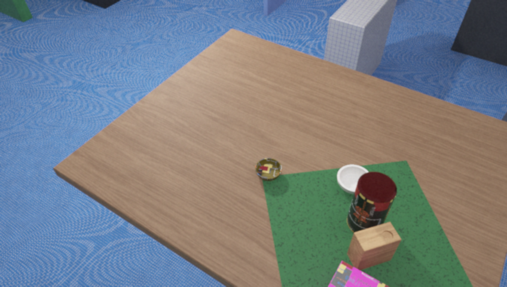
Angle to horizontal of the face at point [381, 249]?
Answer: About 90°
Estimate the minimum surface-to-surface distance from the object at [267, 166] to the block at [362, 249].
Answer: About 8.0 in
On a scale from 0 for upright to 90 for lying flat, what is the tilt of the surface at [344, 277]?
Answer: About 90°
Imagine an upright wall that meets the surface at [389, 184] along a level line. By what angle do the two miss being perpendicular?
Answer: About 0°
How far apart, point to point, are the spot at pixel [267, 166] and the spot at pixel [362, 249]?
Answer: About 11.2 in
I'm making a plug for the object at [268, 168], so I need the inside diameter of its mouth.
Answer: About 2.1 in
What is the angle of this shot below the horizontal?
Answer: About 47°
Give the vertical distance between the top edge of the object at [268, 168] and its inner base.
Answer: About 0.5 in
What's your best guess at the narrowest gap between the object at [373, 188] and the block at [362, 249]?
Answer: About 0.5 in
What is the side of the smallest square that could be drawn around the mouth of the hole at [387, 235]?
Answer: About 0.7 in
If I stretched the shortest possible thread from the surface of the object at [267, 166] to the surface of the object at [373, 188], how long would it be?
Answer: About 6.2 in
